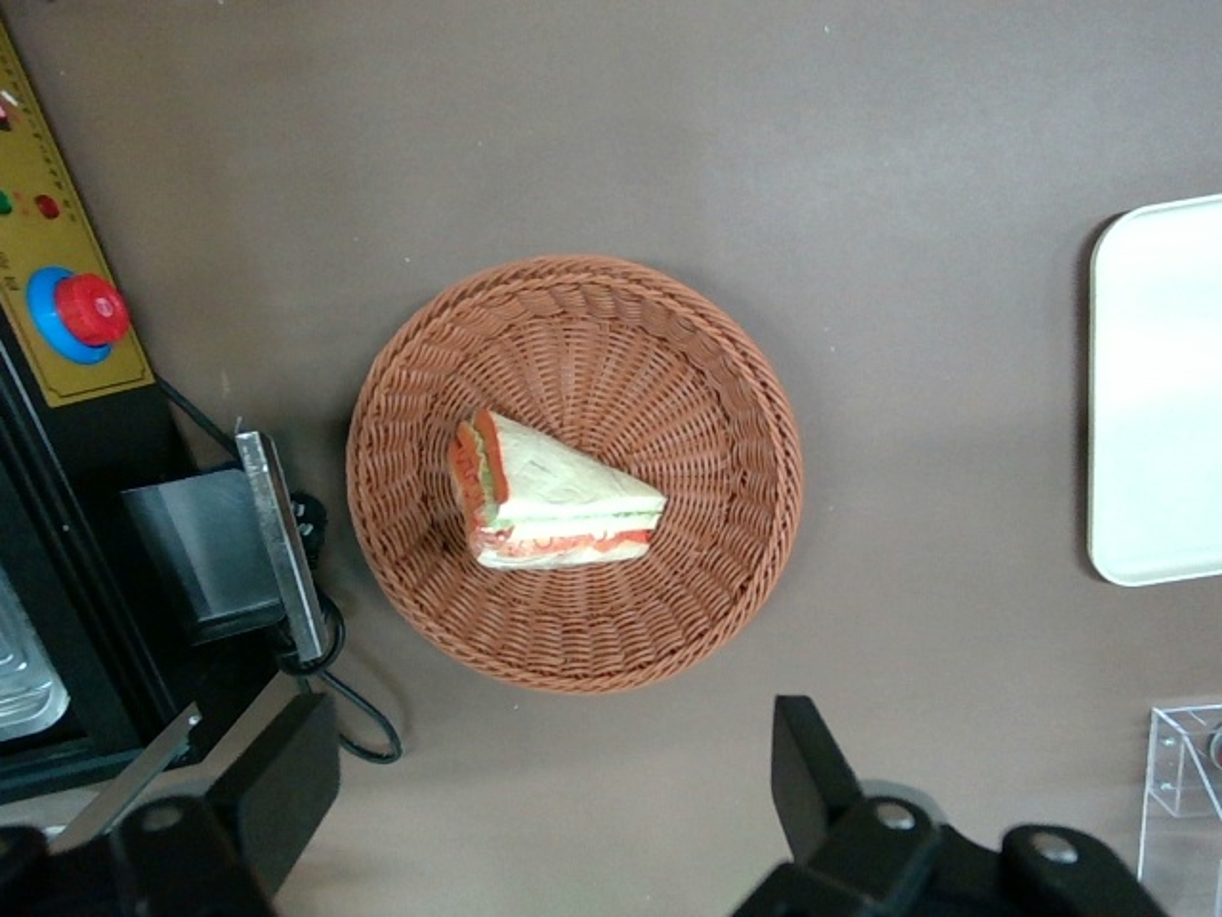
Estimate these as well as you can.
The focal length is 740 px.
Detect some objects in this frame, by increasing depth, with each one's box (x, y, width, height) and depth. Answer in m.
- sandwich: [449, 409, 217, 160], 0.410 m
- black yellow control box: [0, 29, 155, 378], 0.421 m
- brown wicker basket: [348, 256, 454, 436], 0.494 m
- white tray: [1088, 195, 134, 391], 0.530 m

